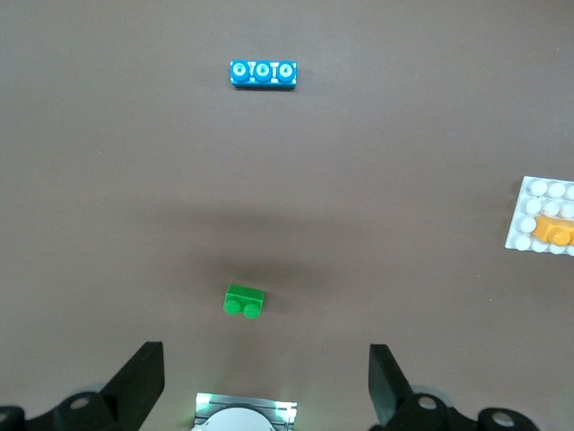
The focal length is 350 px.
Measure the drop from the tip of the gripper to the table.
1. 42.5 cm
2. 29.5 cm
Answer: 1. 42.5 cm
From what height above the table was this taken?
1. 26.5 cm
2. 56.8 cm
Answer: 2. 56.8 cm
